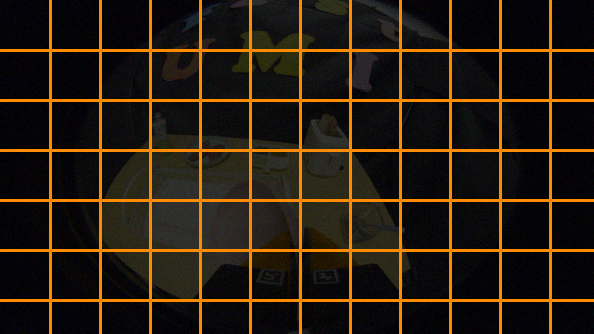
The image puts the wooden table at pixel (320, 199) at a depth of 48.0 centimetres.
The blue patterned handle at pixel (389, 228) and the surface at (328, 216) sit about 19.6 centimetres from each other.
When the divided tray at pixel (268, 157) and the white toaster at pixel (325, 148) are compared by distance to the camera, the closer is the white toaster.
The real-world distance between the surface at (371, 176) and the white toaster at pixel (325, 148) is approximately 76.6 centimetres.
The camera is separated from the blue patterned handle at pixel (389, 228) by 27.0 centimetres.
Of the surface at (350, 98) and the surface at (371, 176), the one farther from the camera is the surface at (371, 176).
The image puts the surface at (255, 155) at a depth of 59.3 centimetres.
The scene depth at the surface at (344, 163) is 69.4 centimetres.
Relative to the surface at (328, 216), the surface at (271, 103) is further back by 21.2 centimetres.
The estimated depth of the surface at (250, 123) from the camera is 69.3 centimetres.
